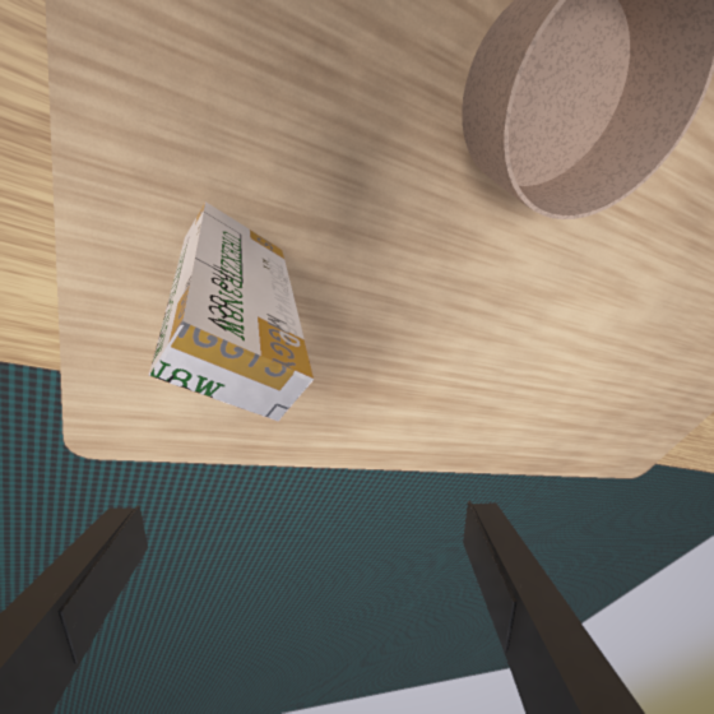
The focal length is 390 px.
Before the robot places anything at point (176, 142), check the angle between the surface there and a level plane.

0 deg

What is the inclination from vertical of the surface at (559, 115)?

90 deg

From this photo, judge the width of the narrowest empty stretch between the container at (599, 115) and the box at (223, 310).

8.6 cm

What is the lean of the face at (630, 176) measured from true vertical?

4 deg

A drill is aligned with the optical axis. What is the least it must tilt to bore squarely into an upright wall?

50 deg

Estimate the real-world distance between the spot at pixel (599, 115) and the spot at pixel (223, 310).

17.6 cm

